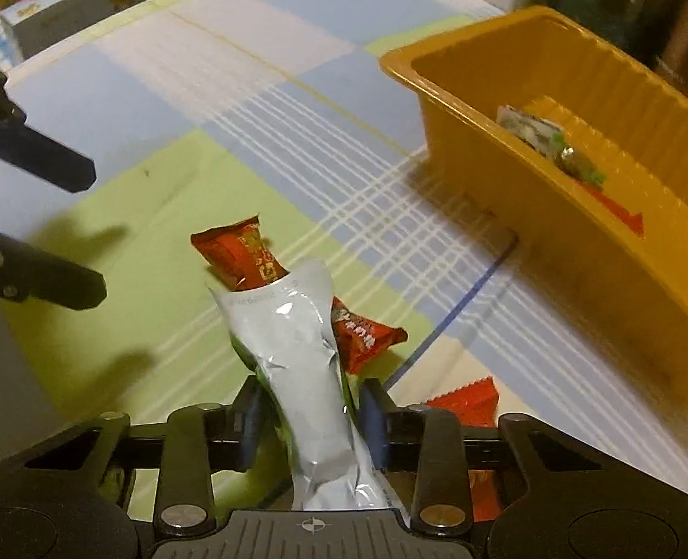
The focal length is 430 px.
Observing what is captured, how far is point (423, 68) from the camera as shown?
199 mm

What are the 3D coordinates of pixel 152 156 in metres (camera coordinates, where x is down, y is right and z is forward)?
(-0.068, -0.104, 0.220)

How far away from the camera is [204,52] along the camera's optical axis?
11.02 inches

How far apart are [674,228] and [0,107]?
15.30 inches

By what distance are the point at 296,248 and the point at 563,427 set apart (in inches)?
5.69

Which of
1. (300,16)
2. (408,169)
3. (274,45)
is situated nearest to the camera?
(408,169)

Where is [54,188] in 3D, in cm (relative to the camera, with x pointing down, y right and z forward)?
(-5.1, -15.8, 20.2)

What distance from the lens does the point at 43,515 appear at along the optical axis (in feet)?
0.153

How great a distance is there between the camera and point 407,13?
348 millimetres

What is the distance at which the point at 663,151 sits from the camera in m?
0.256

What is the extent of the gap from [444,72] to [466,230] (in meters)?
0.086

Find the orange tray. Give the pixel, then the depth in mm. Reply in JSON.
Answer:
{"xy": [550, 205], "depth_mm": 175}

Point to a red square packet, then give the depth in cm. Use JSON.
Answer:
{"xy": [466, 397], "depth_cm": 15.9}

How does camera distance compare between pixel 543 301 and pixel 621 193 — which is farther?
pixel 621 193

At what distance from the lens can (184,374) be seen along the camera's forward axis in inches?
6.41

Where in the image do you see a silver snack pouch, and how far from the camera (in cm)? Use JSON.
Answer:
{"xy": [301, 347], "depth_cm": 13.4}

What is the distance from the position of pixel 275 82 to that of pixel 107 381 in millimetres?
208

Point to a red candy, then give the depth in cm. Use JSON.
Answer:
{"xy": [240, 252], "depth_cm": 17.7}

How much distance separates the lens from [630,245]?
14.4 centimetres

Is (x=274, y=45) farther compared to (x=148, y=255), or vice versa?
(x=274, y=45)

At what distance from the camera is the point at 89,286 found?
0.136m
